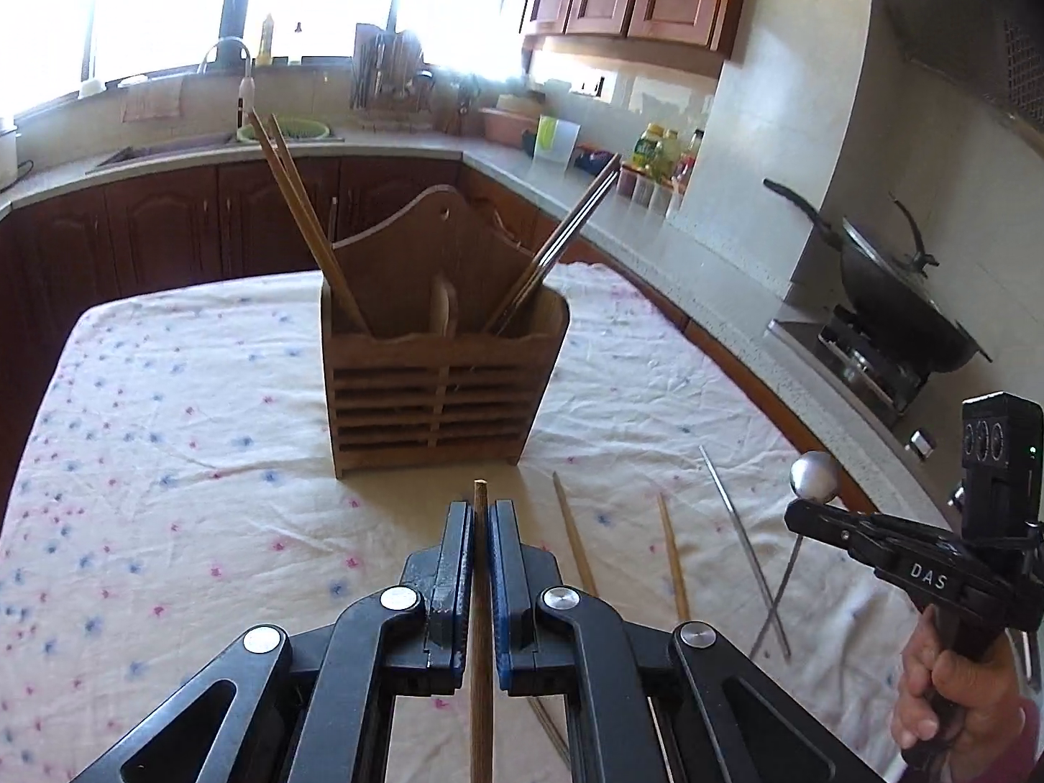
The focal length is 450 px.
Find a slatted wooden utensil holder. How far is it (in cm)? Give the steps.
Pixel: (426, 388)
Edge pixels: (321, 338), (568, 316)
Size in pixels = sqrt((568 - 321)^2 + (338 - 316)^2) = 248 px
Real size: about 14.7 cm
Distance from the camera = focal length * real size / size in pixels = 450 * 14.7 / 248 = 26.7 cm
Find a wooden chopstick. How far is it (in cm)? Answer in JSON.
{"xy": [670, 538], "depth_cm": 31.1}
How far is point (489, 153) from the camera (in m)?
1.23
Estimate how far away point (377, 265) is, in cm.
27.0
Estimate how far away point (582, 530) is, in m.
0.31
